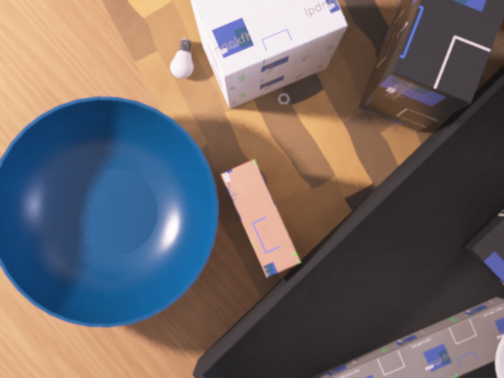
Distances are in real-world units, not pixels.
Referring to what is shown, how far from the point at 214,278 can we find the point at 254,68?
228 mm

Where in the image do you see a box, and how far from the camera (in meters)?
(267, 42), 0.596 meters

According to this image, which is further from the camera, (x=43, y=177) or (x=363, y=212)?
(x=43, y=177)

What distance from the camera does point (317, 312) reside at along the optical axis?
0.76m

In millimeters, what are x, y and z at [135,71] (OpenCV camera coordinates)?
(-108, -109, 767)

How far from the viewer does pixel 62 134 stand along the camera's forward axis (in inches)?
28.95

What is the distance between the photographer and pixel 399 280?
0.76 metres

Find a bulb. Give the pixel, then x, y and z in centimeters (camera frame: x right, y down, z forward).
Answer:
(183,60), at (-6.2, -11.6, 74.7)

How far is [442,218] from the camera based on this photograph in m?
0.76

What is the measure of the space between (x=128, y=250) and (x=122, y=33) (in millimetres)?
200

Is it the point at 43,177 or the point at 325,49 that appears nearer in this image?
the point at 325,49

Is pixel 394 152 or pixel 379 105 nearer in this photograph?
pixel 379 105

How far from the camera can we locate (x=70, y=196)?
0.76 m

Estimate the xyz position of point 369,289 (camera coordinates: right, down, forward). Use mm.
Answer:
(107, 92, 757)

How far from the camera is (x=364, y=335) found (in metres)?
0.76

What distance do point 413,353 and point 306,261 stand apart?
0.12 m

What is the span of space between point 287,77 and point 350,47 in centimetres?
8.4

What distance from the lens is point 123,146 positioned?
75.4 cm

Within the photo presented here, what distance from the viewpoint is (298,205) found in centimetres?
76.2
